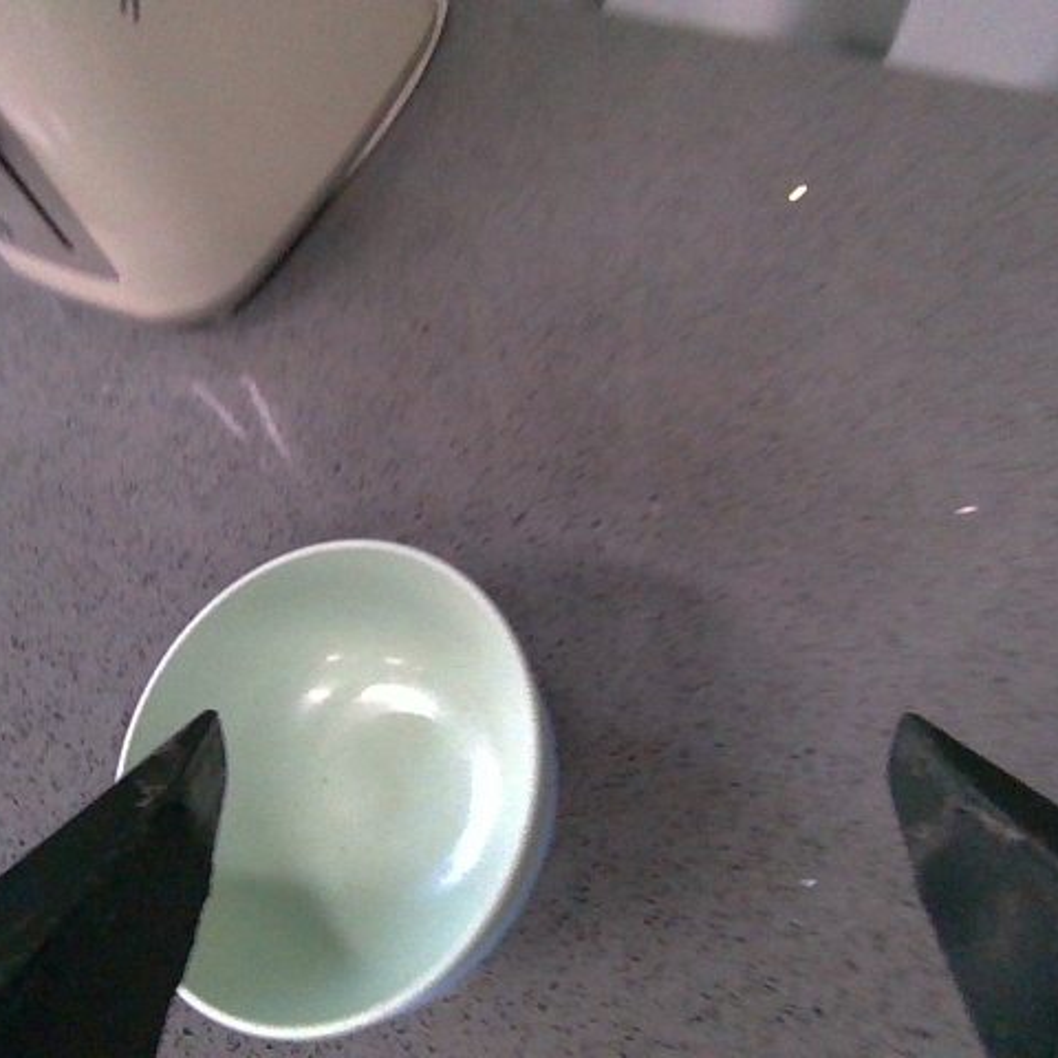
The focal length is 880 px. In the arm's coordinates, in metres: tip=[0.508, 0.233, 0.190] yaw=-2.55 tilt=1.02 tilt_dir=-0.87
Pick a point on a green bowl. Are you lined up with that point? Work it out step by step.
Green bowl: at (362, 673)
Spot straight below the gripper: (589, 901)
Error right in the picture ≈ -0.073 m
Error up in the picture ≈ 0.071 m
Picture right, in the arm's axes = (cos(yaw), sin(yaw)) = (cos(-2.55), sin(-2.55)) = (-0.830, -0.558)
Picture up, in the arm's axes = (-sin(yaw), cos(yaw)) = (0.558, -0.830)
Move = error right * picture right + error up * picture up = -0.073 * (-0.830, -0.558) + 0.071 * (0.558, -0.830) = (0.100, -0.018) m
Target = tip + move = (0.508, 0.233) + (0.100, -0.018) = (0.608, 0.215) m
Length of the move = sqrt(0.100^2 + (-0.018)^2) = 0.102 m
Lined up (within 0.02 m)? 0.102 >= 0.02, so no
